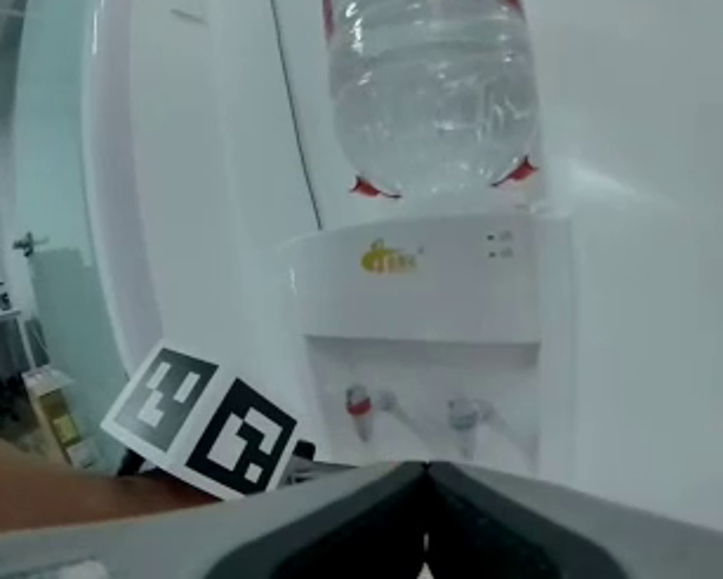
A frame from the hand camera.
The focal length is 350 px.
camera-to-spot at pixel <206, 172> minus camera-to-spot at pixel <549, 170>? Subtracting the depth of the spot at pixel <549, 170> from that of the spot at pixel <206, 172> gives 13.9 inches.
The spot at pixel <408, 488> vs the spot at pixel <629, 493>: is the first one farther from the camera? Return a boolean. false
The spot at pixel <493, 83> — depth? The spot at pixel <493, 83> lies at roughly 12.1 inches from the camera.
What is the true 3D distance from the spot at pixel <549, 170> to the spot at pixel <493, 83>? Going straight from the spot at pixel <549, 170> to the spot at pixel <493, 83> covers 8.8 inches.
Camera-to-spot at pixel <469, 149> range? As far as I can tell, the spot at pixel <469, 149> is 13.4 inches from the camera.
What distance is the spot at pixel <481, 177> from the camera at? The spot at pixel <481, 177> appears at a camera distance of 14.1 inches.
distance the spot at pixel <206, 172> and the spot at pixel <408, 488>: The real-world distance between the spot at pixel <206, 172> and the spot at pixel <408, 488> is approximately 35.1 inches.
